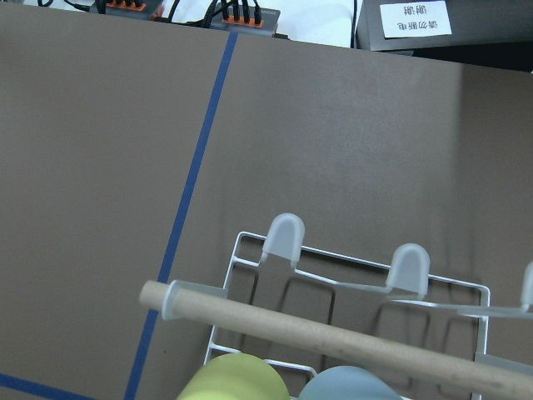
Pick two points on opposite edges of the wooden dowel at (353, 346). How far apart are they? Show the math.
Physical span ~ 1.3 cm
Edges: (350, 361), (357, 332)
Span in pixels = sqrt((357 - 350)**2 + (361 - 332)**2) = 30 px
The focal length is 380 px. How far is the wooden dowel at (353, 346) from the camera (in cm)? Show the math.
Distance = focal length * physical span / span in pixels = 380 * 1.3 / 30 = 16.5 cm
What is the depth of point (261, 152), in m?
0.396
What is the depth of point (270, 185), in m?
0.386
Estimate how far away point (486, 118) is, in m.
0.389
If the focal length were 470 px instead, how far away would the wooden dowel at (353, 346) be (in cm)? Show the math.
Distance = focal length * physical span / span in pixels = 470 * 1.3 / 30 = 20.4 cm
